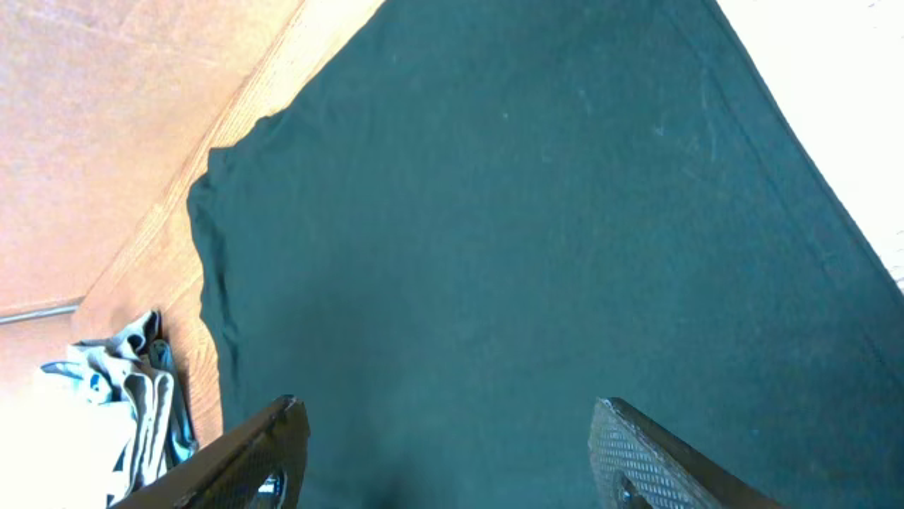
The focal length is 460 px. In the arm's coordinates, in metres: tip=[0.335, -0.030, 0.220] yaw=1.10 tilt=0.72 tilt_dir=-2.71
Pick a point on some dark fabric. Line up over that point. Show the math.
Dark fabric: pixel (526, 228)
Spot straight below the gripper: (659, 307)
Gap right in the picture ≈ -0.092 m
Gap up in the picture ≈ 0.051 m
Picture right, in the arm's axes = (cos(yaw), sin(yaw)) = (cos(1.10), sin(1.10)) = (0.454, 0.891)
Picture up, in the arm's axes = (-sin(yaw), cos(yaw)) = (-0.891, 0.454)
Move = gap right · picture right + gap up · picture up = -0.092 · (0.454, 0.891) + 0.051 · (-0.891, 0.454) = (-0.087, -0.059) m
New position = tip + move = (0.335, -0.030) + (-0.087, -0.059) = (0.248, -0.089) m
Distance to move = √((-0.087)² + (-0.059)²) = 0.105 m
Lined up to begin with (within 0.02 m)? 0.105 ≥ 0.02, so no
